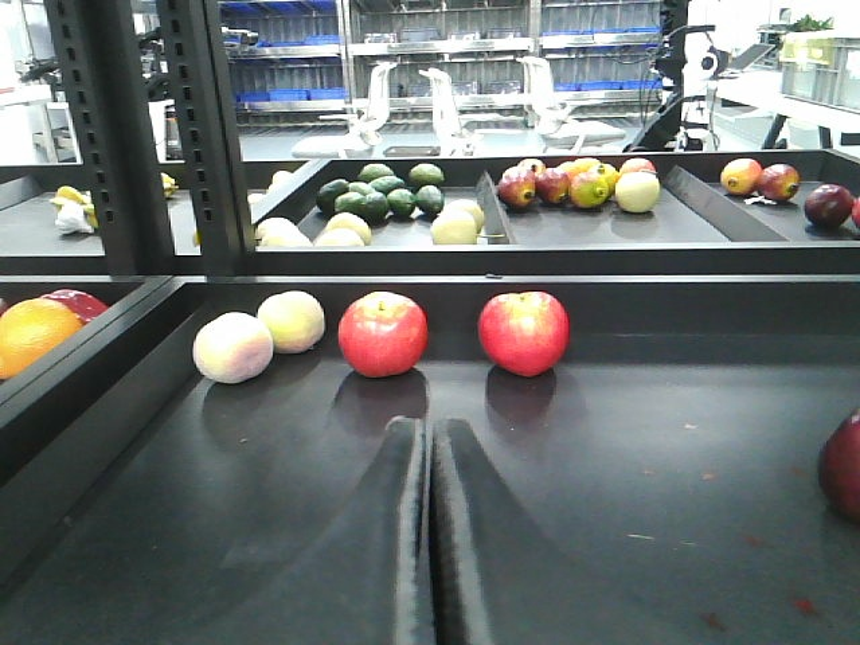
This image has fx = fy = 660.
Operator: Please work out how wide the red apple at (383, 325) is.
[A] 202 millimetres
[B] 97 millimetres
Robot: B
